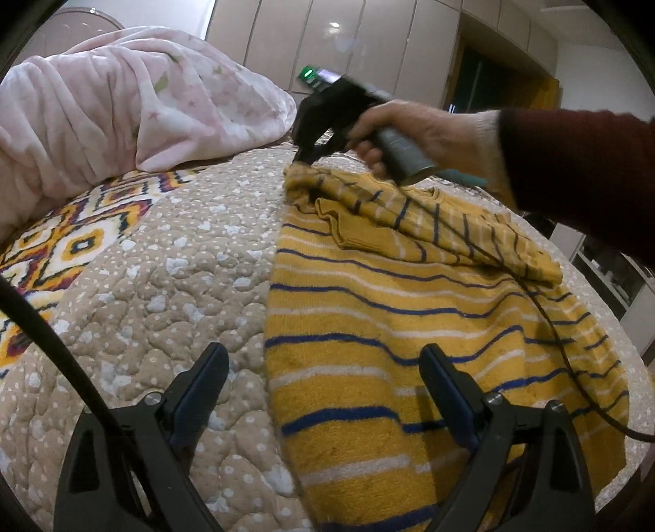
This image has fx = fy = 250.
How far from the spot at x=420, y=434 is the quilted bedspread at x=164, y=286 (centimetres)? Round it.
17 cm.
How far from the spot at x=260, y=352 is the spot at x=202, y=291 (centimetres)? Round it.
6 cm.
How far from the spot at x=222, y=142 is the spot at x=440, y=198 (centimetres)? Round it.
42 cm.
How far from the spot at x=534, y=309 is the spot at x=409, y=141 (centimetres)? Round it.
19 cm.
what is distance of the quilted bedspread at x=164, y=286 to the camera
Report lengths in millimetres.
137 mm.
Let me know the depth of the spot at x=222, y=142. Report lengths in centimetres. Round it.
39 cm.
